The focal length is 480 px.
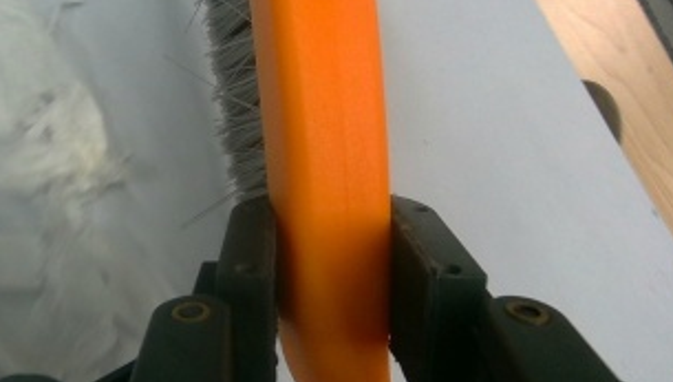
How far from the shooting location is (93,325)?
0.482ft

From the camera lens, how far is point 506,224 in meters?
0.229

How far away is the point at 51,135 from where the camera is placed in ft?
0.477

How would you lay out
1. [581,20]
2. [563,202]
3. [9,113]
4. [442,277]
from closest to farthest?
[442,277] → [9,113] → [563,202] → [581,20]

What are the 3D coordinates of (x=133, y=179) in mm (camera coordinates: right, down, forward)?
(-68, -4, 156)

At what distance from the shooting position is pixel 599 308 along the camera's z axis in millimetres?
253

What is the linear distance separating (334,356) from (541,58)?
20.9 cm

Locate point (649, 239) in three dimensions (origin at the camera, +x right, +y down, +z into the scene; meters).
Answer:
(0.168, 0.027, 0.276)

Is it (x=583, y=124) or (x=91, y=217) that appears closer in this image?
(x=91, y=217)

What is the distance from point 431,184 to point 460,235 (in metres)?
0.026

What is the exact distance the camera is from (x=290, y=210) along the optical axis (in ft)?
0.296

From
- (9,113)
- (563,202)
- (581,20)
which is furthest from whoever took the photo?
(581,20)

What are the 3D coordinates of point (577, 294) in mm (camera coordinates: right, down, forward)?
(117, 51, 247)

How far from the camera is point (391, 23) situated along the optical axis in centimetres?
20.9

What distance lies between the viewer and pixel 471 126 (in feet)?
0.735

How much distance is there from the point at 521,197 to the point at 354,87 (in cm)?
16.9

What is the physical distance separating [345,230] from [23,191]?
112 mm

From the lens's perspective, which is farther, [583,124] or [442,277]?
[583,124]

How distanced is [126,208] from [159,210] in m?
0.011

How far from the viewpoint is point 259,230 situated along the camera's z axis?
0.291 ft

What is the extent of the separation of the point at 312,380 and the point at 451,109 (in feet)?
0.509

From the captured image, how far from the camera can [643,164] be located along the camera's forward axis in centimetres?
32.4

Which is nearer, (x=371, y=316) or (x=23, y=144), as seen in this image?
(x=371, y=316)
